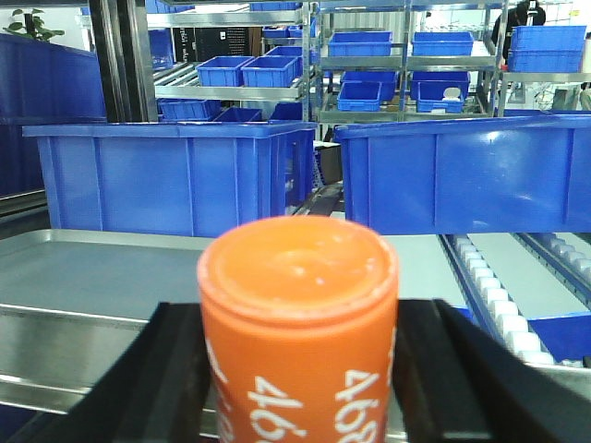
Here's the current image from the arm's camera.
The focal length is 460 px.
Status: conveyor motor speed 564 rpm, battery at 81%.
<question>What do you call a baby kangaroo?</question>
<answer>A joey</answer>
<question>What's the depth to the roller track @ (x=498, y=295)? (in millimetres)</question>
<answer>~503 millimeters</answer>
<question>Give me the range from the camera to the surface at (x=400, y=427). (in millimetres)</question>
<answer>~327 millimeters</answer>
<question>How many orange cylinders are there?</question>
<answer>One</answer>
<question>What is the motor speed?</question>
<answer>564 rpm</answer>
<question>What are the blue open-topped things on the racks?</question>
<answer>Plastic bins</answer>
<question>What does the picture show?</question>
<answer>An orange cylindrical object with numbers on it is held up close to the camera, in front of metal racks and conveyors with blue bins and panels.</answer>
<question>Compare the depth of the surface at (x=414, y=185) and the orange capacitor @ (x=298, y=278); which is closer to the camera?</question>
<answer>The orange capacitor @ (x=298, y=278)</answer>
